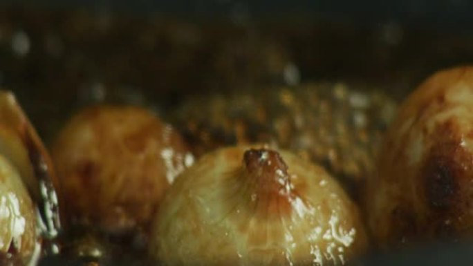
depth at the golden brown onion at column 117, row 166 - 12.3 inches
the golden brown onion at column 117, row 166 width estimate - 1.1 inches
